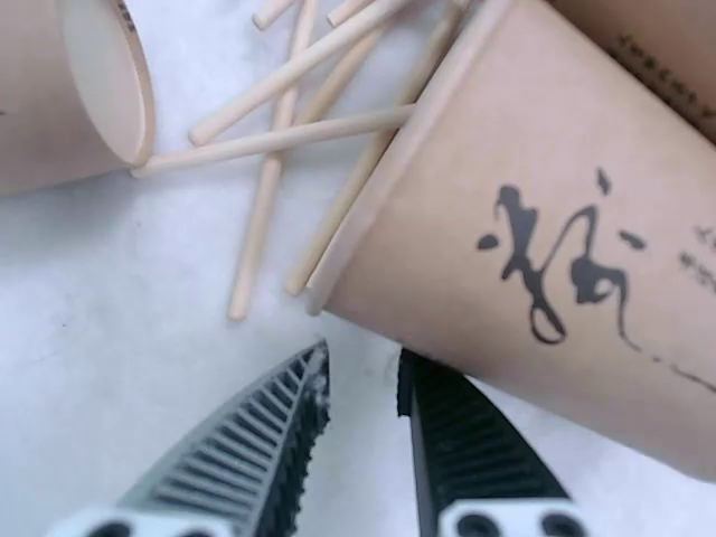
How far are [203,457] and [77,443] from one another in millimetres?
91

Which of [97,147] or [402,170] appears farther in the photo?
[97,147]

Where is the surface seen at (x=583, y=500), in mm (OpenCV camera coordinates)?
(75, 75, 162)

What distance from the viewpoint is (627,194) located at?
8.6 centimetres

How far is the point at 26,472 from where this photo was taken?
0.164m

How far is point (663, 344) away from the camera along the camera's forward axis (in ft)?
0.302

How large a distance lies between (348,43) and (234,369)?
4.16 inches

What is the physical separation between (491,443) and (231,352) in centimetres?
9.5

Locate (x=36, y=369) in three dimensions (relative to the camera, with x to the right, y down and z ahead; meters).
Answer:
(-0.099, 0.034, 0.161)

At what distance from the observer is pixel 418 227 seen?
8.5 cm

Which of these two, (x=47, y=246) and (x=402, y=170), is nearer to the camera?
(x=402, y=170)

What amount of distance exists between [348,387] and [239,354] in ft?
0.120

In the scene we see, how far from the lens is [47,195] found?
0.161m

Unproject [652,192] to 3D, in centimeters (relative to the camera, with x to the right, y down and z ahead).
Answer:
(5.2, -1.2, 8.7)

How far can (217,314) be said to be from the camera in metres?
0.163

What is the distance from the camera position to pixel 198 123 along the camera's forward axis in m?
0.155

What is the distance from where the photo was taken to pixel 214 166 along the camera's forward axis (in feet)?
0.522

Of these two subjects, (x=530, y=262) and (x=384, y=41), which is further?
(x=384, y=41)

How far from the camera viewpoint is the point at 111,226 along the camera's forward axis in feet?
0.526

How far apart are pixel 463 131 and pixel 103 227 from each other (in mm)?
124

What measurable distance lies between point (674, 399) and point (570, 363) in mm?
25
